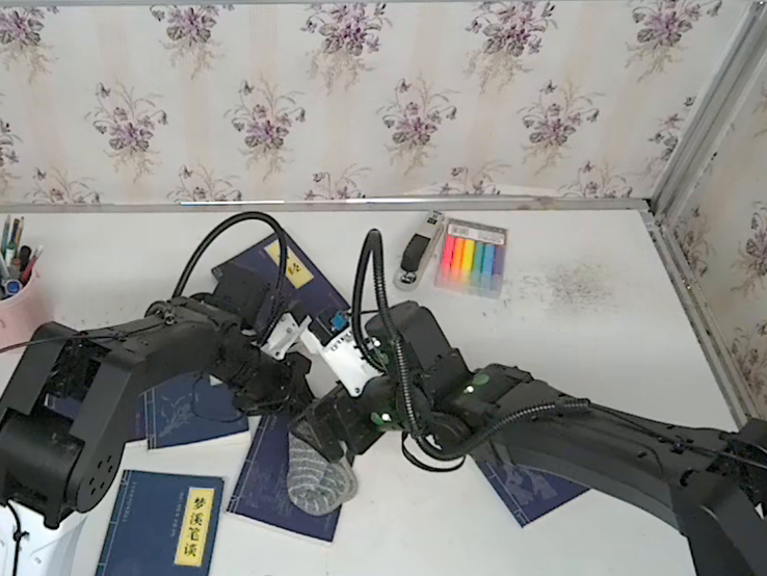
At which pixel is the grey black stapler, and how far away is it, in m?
(415, 255), 1.104 m
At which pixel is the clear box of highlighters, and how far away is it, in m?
(471, 255), 1.163 m
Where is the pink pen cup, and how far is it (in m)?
(5, 286), 0.987 m
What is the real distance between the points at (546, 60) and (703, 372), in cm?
49.2
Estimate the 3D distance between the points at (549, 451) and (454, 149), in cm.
72.2
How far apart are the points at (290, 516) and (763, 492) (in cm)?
51.4
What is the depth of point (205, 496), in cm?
91.0
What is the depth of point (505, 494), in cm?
92.1
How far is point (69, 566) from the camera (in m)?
0.630
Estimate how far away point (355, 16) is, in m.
1.050
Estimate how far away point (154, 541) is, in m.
0.878
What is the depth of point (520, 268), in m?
1.162
